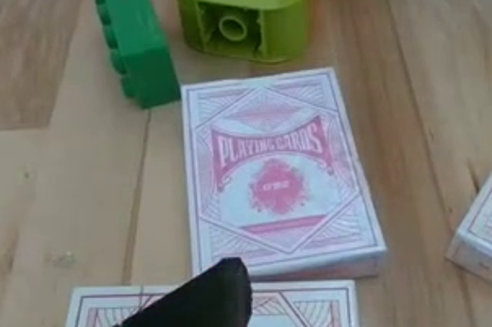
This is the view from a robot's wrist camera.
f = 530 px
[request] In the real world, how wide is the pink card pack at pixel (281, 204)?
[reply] 6.4 centimeters.
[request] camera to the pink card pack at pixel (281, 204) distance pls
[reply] 19.0 centimeters.
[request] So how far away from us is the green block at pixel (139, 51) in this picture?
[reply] 21.5 centimeters.
